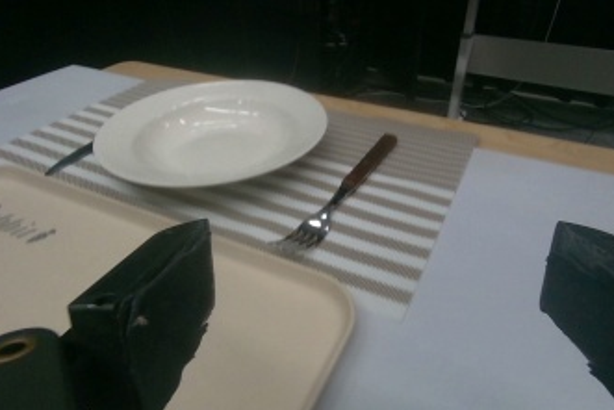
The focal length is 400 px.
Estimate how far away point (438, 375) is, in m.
0.221
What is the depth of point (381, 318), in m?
0.251
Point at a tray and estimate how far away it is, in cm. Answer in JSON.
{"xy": [38, 234], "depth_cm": 30.9}
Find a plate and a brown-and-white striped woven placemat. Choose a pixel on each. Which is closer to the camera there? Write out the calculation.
Plate: at (204, 134), depth ≈ 42.2 cm
Brown-and-white striped woven placemat: at (373, 251), depth ≈ 29.7 cm
Depths: 29.7 < 42.2
Closer to the camera: brown-and-white striped woven placemat
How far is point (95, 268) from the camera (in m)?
0.282
